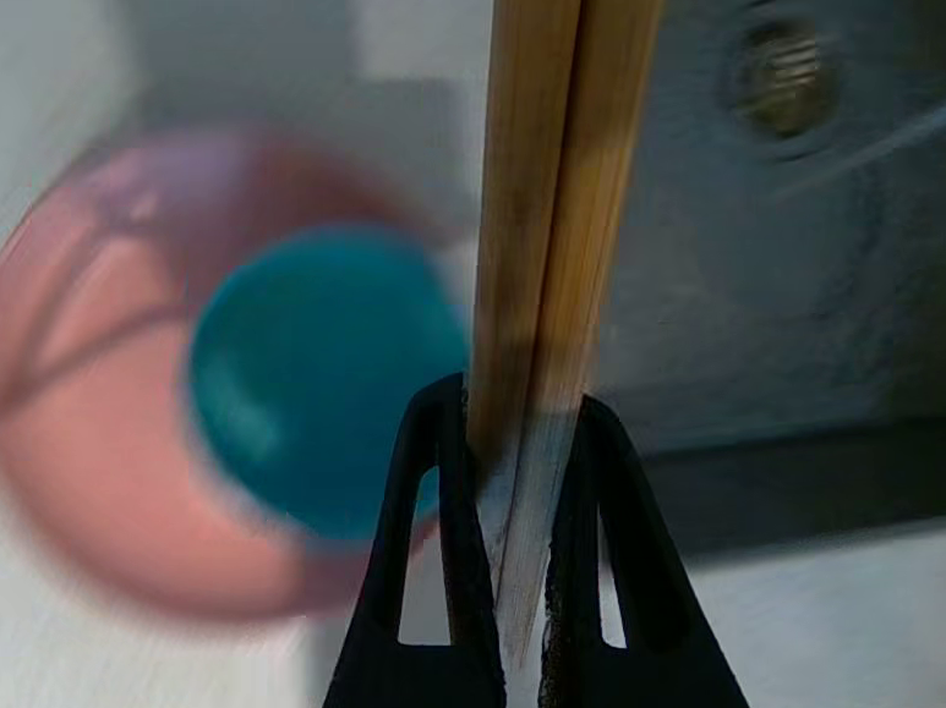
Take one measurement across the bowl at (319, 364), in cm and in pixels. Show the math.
Real span ≈ 11.0 cm
Endpoints: (248, 494), (392, 231)
Span in the image = √((392 - 248)² + (494 - 231)²) = 300 px
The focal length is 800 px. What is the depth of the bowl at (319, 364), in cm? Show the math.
Distance from the camera = focal length × real span / span in the image = 800 × 11.0 / 300 = 29.3 cm
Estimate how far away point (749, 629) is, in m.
0.394
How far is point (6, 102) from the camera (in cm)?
31.2
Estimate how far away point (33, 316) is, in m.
0.307
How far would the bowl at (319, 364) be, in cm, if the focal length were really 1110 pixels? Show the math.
Distance from the camera = focal length × real span / span in the image = 1110 × 11.0 / 300 = 40.7 cm
